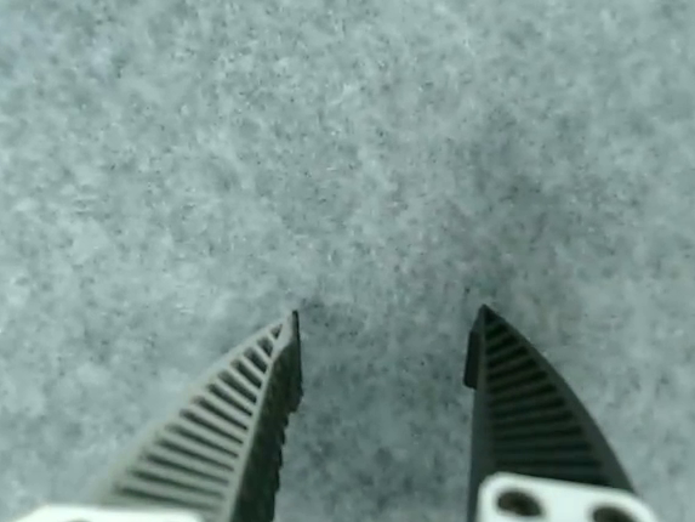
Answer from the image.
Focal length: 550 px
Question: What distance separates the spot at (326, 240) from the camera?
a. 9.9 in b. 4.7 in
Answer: b.

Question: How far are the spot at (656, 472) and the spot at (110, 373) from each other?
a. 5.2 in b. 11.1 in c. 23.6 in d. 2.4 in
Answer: a.

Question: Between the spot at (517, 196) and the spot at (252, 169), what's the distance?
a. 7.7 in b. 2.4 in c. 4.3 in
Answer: b.

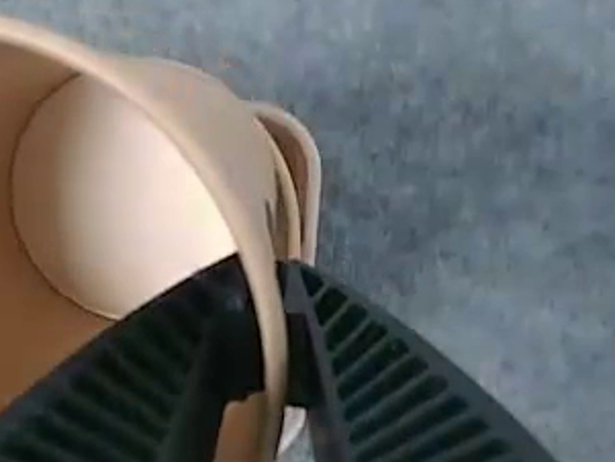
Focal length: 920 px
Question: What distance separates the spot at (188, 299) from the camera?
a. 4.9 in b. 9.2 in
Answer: a.

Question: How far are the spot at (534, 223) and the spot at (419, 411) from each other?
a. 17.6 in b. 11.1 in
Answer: b.

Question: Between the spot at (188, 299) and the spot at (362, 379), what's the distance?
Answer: 1.1 in

